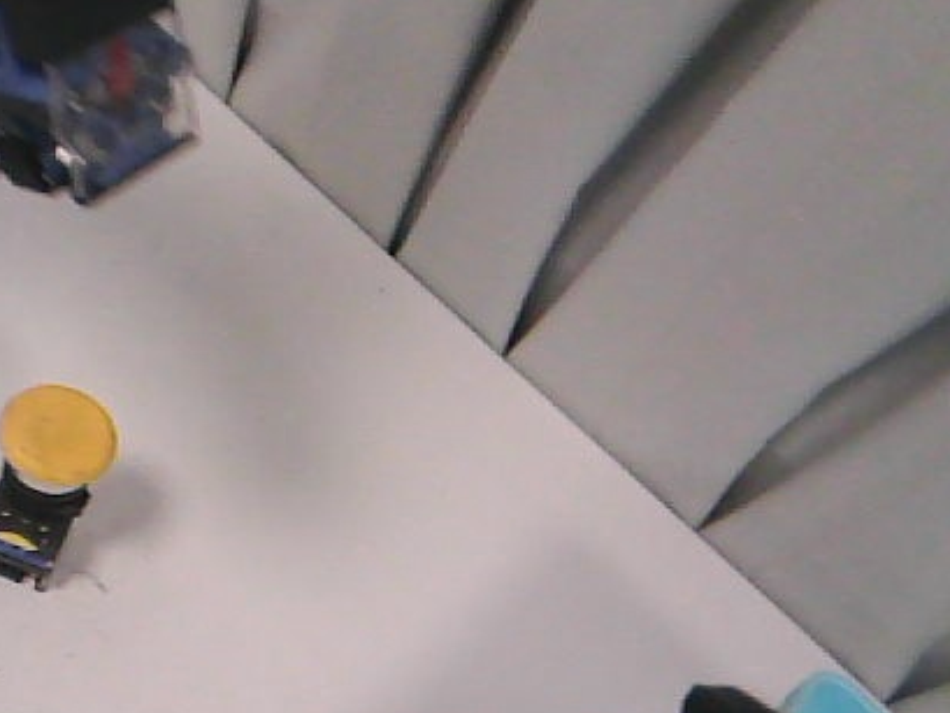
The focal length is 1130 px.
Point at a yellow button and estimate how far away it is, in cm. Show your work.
Location: (59, 437)
Endpoints: (1, 437), (114, 437)
Apparent size = 114 - 1 = 113 px
True size: about 3.5 cm
Depth = focal length * true size / apparent size = 1130 * 3.5 / 113 = 35.0 cm
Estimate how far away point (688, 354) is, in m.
0.494
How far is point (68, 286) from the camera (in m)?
0.498
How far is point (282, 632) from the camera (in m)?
0.446
